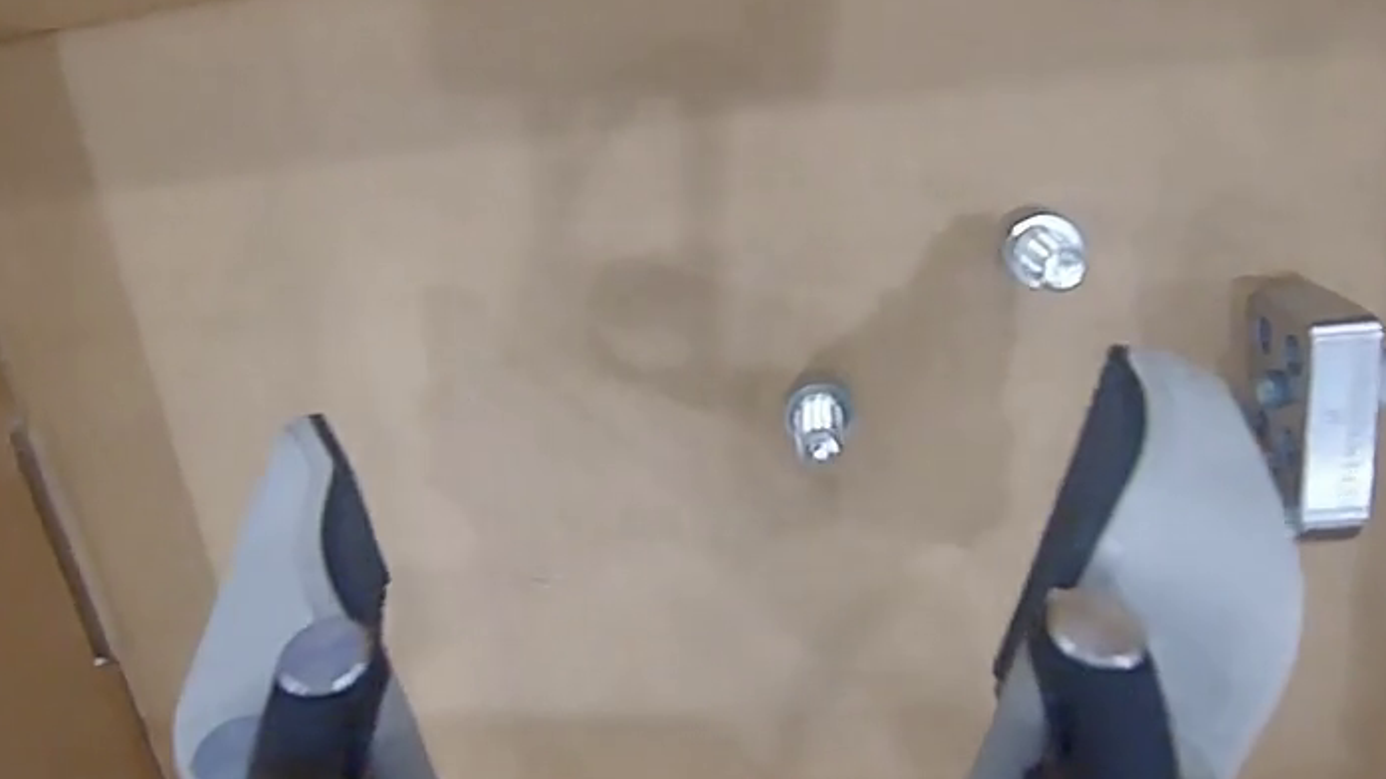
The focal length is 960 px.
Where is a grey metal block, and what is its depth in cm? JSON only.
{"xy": [1315, 409], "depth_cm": 14.1}
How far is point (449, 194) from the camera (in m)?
0.165
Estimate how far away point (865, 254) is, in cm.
16.2
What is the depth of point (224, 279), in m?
0.174
